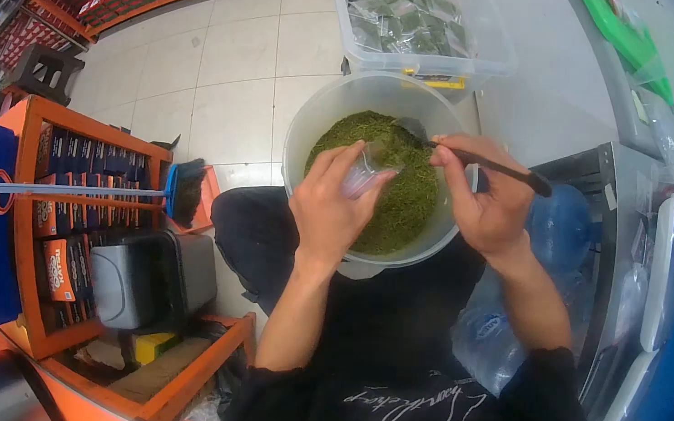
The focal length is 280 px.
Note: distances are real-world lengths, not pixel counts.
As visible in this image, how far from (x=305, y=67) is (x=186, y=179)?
71.8cm

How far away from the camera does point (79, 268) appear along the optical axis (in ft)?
1.67

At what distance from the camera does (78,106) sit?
1.14m

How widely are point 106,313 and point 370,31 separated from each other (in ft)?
3.39

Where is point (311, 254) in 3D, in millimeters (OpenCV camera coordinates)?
(-28, 49, 308)

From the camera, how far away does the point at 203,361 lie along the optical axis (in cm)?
59.2

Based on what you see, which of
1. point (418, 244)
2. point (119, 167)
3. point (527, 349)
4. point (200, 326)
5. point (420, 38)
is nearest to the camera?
point (527, 349)

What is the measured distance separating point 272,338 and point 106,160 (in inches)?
34.69

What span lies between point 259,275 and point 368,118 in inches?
14.73

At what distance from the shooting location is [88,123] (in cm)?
59.1

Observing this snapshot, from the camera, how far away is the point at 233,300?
1013 mm

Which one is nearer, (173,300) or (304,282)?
(304,282)

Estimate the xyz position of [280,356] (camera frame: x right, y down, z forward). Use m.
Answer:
(-0.070, 0.190, 0.322)

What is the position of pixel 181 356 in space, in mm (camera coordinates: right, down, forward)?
(-523, 509, 757)

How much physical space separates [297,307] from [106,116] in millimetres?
1630

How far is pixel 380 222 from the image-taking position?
1.552 ft

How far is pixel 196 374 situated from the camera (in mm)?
513

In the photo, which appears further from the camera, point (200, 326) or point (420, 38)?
point (200, 326)

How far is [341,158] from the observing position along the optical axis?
29.5 cm

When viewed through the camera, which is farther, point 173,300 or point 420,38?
point 173,300

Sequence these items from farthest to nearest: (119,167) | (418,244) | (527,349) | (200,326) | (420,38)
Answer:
(200,326) → (119,167) → (420,38) → (418,244) → (527,349)

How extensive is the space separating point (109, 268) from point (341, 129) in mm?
749

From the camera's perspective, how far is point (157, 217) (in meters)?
0.96
